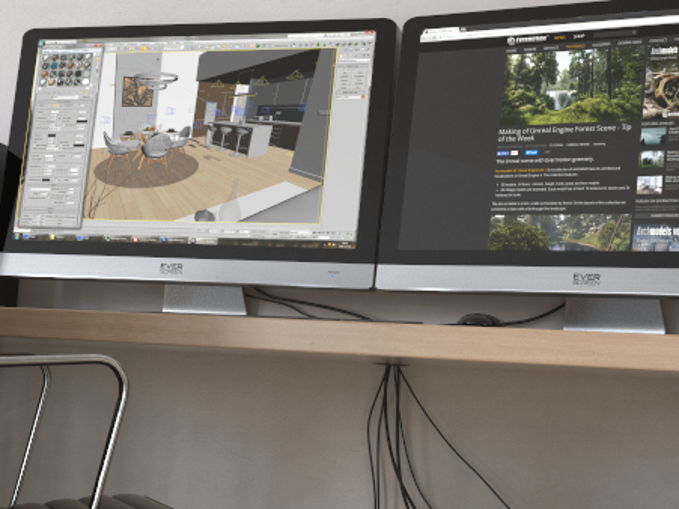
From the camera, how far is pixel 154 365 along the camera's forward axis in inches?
97.3

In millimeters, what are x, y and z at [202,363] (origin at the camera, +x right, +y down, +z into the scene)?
(-250, 200, 2432)

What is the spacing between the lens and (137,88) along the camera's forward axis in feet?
7.79

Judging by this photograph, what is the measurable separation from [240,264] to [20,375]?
614 millimetres

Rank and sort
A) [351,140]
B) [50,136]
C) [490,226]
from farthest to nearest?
1. [50,136]
2. [351,140]
3. [490,226]

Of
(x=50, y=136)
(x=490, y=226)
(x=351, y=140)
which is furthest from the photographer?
(x=50, y=136)

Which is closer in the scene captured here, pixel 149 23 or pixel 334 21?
pixel 334 21

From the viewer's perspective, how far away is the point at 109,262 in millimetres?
2318

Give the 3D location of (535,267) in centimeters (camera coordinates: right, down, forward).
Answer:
(30, 2, 204)

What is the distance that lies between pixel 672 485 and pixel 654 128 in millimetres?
557

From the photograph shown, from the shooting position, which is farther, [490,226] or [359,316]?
[359,316]

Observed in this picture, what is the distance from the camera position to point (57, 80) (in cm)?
243

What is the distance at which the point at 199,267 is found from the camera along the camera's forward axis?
2263mm

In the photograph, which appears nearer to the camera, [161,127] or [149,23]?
[161,127]

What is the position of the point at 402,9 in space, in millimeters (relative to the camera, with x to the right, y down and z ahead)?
(111, -426, 2350)

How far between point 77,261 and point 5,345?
376mm

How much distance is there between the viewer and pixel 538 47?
2114mm

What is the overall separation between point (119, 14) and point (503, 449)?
1.12 meters

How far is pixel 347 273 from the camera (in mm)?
2176

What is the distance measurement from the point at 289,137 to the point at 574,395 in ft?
2.09

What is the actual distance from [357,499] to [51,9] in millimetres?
1144

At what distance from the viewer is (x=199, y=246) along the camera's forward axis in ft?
7.45

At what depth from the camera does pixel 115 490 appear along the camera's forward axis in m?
2.48
